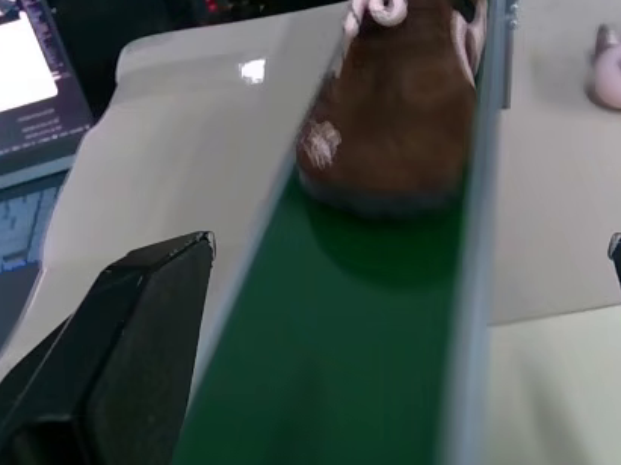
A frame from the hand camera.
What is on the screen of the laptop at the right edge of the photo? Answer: The laptop is at the left, not the right
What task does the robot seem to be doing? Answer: Picking a shoe off a conveyor belt
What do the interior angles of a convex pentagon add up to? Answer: The interior angles of a convex pentagon add up to 540 degrees.
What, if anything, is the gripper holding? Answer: Nothing
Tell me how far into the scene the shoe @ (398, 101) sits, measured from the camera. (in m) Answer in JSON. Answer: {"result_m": 0.205}
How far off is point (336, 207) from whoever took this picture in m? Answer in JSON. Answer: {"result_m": 0.219}
